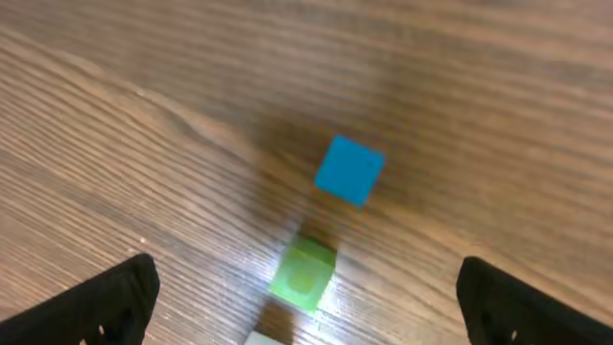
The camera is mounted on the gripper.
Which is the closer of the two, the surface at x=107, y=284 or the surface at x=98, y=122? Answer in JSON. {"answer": "surface at x=107, y=284"}
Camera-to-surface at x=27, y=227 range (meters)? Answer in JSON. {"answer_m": 0.199}
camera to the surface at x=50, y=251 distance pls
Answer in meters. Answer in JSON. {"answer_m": 0.198}
